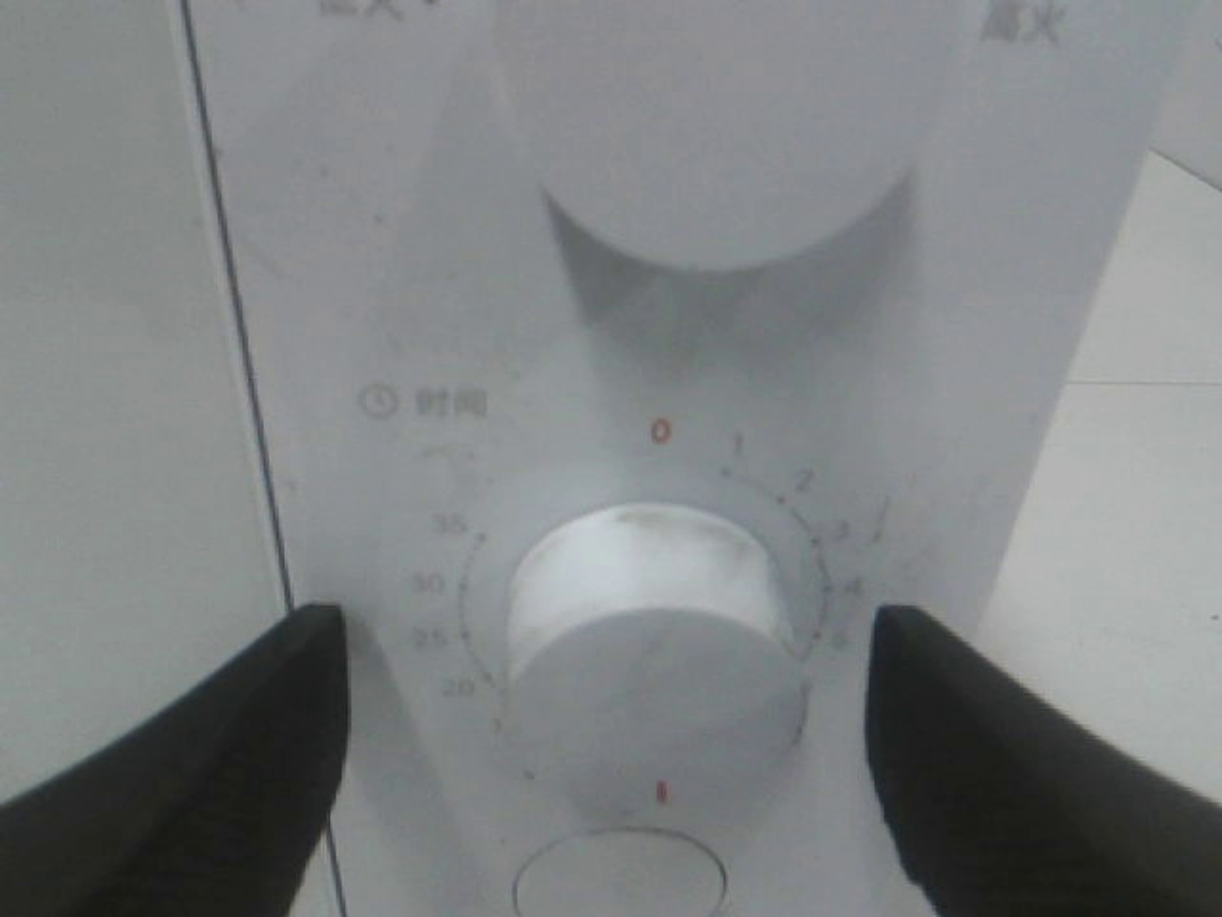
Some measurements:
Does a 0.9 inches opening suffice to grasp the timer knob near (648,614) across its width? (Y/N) N
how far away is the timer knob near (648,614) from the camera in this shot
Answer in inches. 4.2
